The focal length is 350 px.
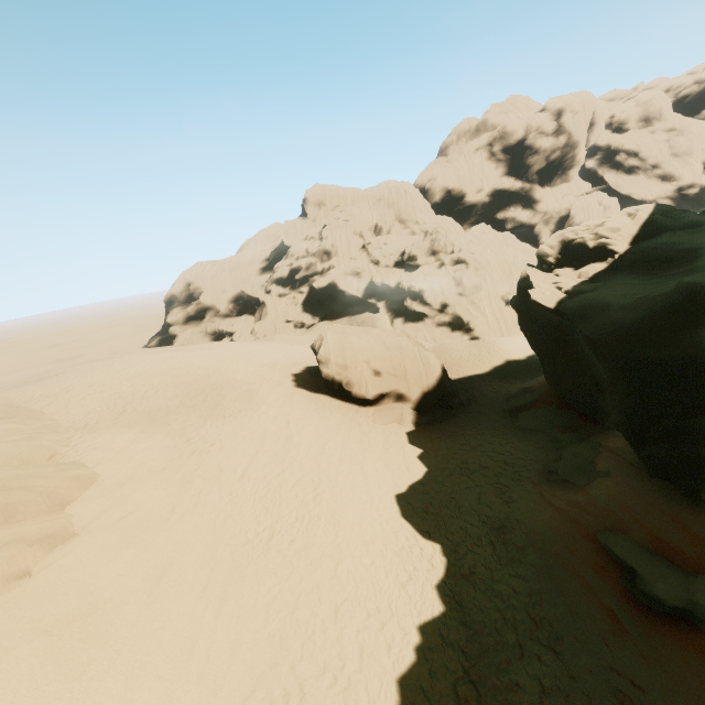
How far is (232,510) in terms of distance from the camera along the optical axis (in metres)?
13.2

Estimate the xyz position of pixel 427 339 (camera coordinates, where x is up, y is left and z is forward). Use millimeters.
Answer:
(1432, -8529, 39844)

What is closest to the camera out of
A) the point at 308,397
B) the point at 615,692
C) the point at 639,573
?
the point at 615,692

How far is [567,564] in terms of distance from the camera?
34.9 feet

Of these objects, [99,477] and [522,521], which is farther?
[99,477]

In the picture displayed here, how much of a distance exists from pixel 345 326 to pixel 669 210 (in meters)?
20.0

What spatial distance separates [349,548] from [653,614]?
827 cm

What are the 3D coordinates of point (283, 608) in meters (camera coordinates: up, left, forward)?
(-7.23, 1.94, 9.95)

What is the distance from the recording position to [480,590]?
1061 cm

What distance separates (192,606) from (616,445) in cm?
1642

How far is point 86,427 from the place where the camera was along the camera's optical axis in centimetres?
1775

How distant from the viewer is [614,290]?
1359 cm

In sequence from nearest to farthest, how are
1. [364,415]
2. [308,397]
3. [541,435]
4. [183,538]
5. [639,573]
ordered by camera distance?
[639,573]
[183,538]
[541,435]
[364,415]
[308,397]

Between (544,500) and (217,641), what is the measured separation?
38.6 ft

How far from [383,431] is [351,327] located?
34.1 ft

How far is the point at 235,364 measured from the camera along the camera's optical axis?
30.1m

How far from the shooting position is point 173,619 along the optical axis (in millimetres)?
9062

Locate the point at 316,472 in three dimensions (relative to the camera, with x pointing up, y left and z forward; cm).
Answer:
(-530, 159, 1563)

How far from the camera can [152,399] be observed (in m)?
21.5

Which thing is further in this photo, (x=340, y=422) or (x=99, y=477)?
(x=340, y=422)

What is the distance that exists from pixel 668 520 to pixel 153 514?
16154 millimetres

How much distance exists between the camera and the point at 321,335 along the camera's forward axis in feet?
87.1

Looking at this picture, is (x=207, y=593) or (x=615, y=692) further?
(x=207, y=593)
